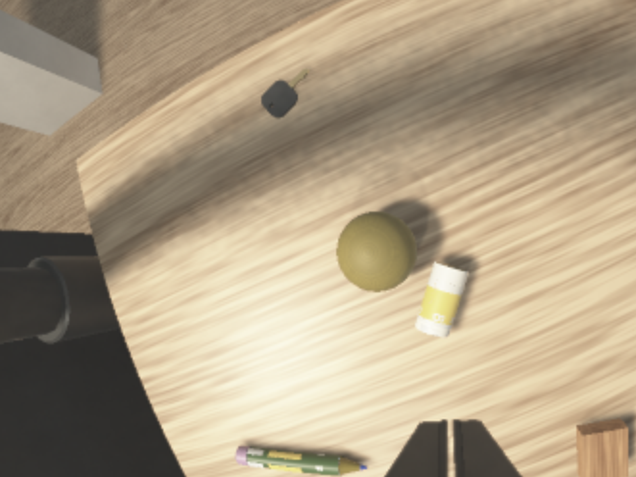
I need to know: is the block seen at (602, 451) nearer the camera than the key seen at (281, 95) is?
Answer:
yes
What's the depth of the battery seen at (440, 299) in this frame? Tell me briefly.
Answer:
Depth: 321 millimeters.
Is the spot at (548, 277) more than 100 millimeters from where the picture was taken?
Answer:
yes
